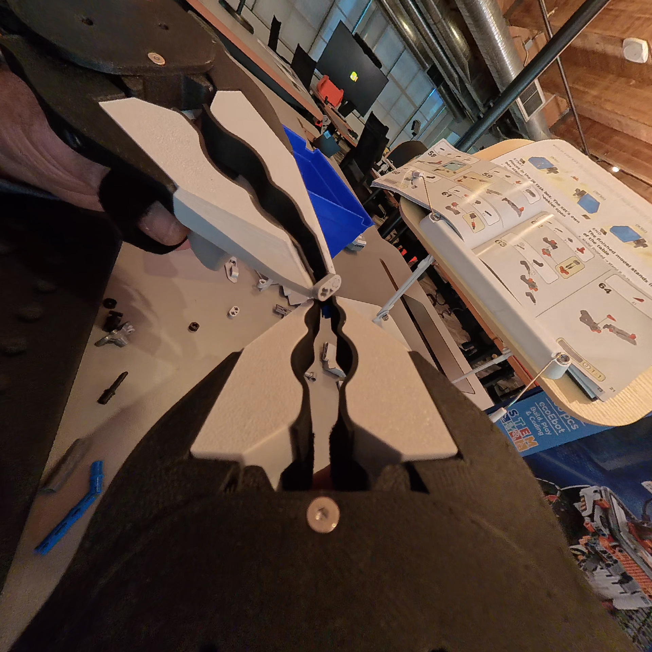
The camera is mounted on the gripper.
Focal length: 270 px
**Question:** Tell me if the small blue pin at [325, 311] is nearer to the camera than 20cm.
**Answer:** Yes

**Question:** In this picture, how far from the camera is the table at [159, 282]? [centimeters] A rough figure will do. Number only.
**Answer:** 24

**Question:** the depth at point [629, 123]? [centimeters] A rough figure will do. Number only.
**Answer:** 365

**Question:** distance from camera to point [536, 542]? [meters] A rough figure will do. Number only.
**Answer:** 0.05

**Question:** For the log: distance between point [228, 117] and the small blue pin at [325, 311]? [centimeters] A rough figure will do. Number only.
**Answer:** 10

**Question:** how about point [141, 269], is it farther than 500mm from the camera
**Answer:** No

